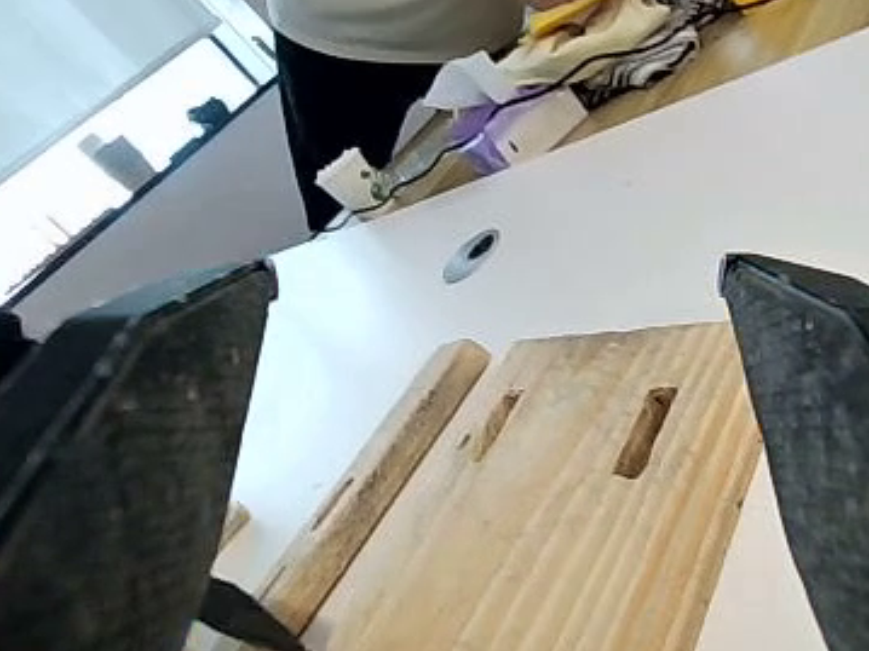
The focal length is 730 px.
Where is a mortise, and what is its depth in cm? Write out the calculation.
Pixel: (652, 417)
Edge pixels: (625, 478), (662, 389)
Apparent span = √((662 - 625)² + (478 - 389)²) = 96 px
Actual span ≈ 3.5 cm
Distance from the camera = focal length × actual span / apparent span = 730 × 3.5 / 96 = 26.6 cm
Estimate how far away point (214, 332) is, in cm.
8.4
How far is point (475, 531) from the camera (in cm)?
26.6
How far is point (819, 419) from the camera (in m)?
0.075
